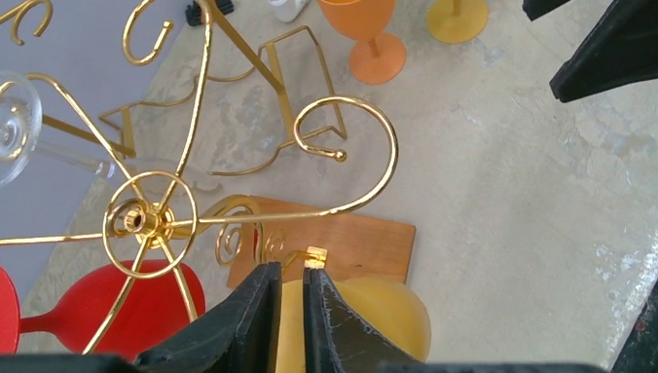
which is nearer, the spot at <628, 288> or the spot at <206, 271>
the spot at <628, 288>
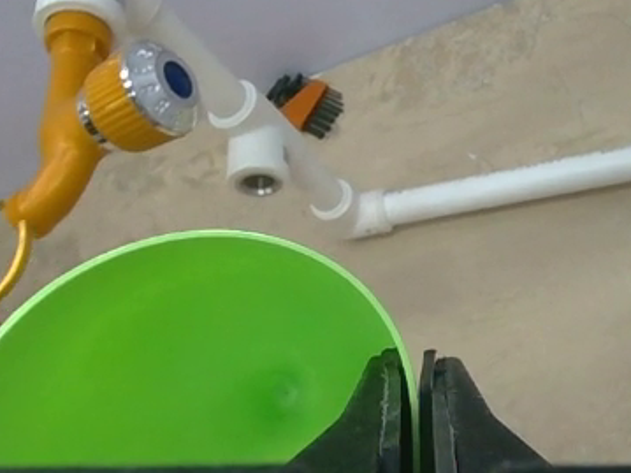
which is nearer, the spot at <473, 338> or the spot at <125, 92>
the spot at <125, 92>
